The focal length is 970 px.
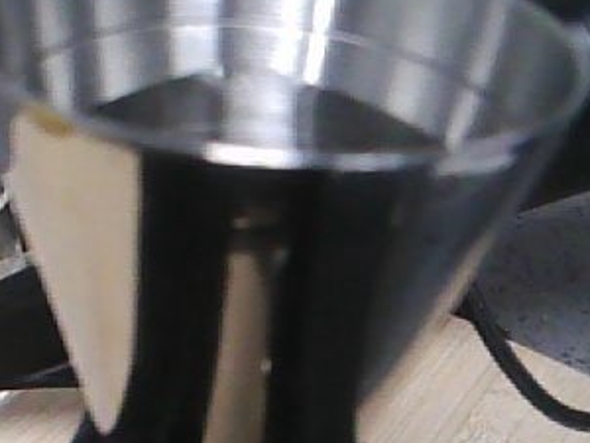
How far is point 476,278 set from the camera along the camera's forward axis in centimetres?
34.5

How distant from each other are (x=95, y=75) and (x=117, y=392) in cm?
3.3

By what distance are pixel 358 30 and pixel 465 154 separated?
44 mm

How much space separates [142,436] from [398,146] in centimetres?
4.2

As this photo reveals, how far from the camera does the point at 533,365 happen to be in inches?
11.29

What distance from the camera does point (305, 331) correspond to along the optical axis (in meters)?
0.066

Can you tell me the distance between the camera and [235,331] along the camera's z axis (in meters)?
0.065

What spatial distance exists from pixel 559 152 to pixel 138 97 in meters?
0.162

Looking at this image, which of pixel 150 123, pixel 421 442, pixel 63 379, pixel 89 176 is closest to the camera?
pixel 89 176

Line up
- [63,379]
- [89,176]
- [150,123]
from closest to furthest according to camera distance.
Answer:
[89,176] < [150,123] < [63,379]

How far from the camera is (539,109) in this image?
0.089 meters

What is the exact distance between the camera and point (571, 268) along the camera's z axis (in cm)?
35.4

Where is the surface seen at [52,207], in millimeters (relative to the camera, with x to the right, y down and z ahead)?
(-16, -1, 65)

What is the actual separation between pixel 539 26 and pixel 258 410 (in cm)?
4.7

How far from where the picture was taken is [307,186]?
0.189ft

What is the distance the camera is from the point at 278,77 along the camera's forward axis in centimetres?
10.1

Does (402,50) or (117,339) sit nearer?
(117,339)

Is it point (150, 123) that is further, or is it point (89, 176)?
point (150, 123)

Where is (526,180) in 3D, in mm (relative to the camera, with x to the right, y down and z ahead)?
(17, -3, 71)

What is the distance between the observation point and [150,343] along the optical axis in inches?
2.68

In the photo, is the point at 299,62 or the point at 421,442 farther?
the point at 421,442

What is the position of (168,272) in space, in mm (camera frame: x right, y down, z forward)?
(-8, 3, 63)
